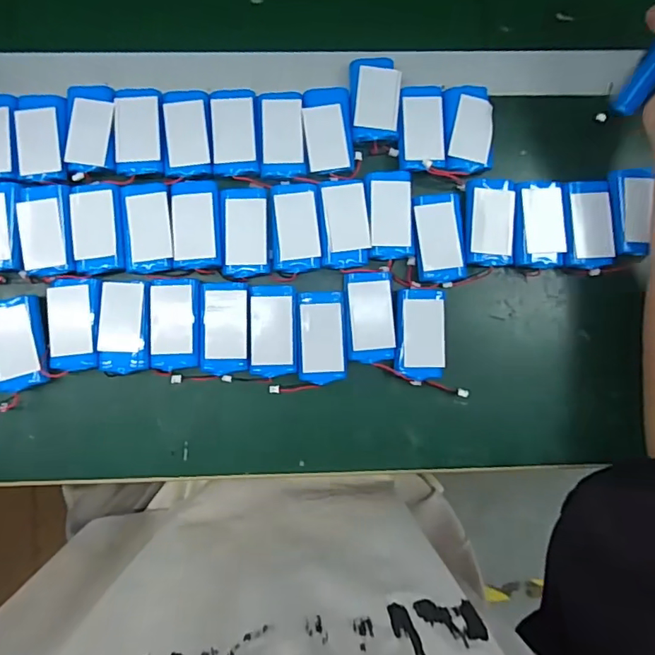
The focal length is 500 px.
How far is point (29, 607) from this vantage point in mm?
344

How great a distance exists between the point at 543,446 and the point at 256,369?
0.233 m

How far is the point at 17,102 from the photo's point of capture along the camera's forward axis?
0.359 metres

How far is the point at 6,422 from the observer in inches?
14.52

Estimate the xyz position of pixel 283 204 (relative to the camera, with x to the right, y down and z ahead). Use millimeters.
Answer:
(-34, -95, 374)

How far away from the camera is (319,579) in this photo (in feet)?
1.018

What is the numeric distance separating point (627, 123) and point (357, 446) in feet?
1.099

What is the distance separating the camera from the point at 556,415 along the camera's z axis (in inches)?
16.40

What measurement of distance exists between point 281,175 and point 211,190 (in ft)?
0.181

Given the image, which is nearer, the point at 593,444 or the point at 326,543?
the point at 326,543

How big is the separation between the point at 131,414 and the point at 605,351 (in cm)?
37.9

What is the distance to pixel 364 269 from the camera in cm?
38.9

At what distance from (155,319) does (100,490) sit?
27.4cm

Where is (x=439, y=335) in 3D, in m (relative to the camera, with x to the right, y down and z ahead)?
(0.084, 0.004, 0.386)

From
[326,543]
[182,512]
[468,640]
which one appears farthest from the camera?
[182,512]

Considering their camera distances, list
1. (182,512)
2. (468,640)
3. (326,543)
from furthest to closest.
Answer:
(182,512) > (326,543) > (468,640)

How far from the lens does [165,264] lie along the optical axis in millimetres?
368

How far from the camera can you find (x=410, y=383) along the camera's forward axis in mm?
395

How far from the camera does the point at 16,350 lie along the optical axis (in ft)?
1.177

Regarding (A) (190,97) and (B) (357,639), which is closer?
(B) (357,639)

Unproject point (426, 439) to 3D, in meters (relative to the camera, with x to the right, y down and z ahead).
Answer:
(0.075, 0.084, 0.400)

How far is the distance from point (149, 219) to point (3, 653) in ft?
0.936
